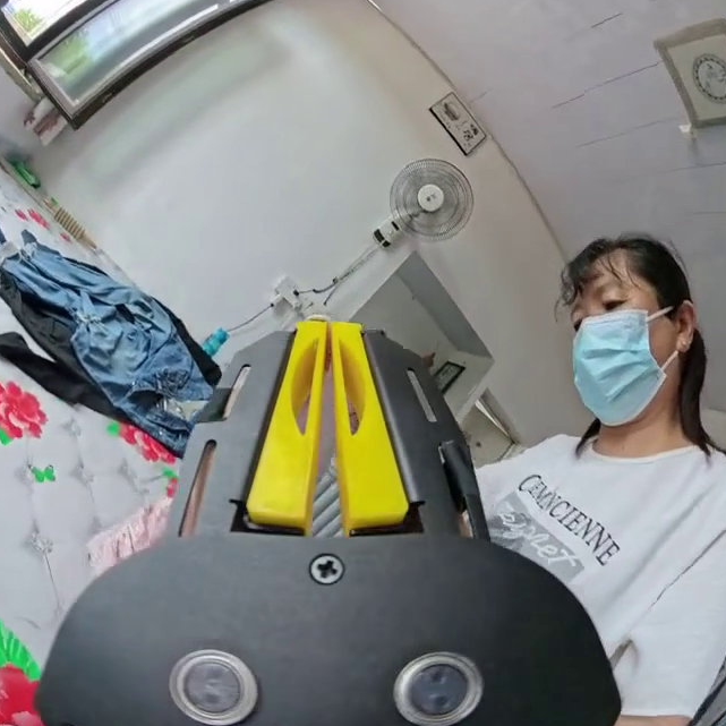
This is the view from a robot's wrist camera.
Checking: how far is pixel (x=510, y=330) from my camera right now?
A: 1.55 metres B: 2.56 metres C: 4.24 metres D: 0.93 metres
B

Is it the case that pixel (x=163, y=314) is closer to the camera than pixel (x=470, y=105)?
A: No B: Yes
B

From the camera, how far is pixel (x=504, y=313)?
A: 4.27 metres B: 2.49 metres
B

depth of pixel (x=440, y=292)
A: 1.31 metres B: 3.78 metres C: 2.22 metres D: 0.77 metres
C

Camera distance of pixel (x=475, y=88)?
A: 1.14 metres B: 1.78 metres
B

In this picture, how far from the camera is pixel (x=547, y=205)?
A: 1.24 metres B: 0.67 metres C: 2.31 metres
C

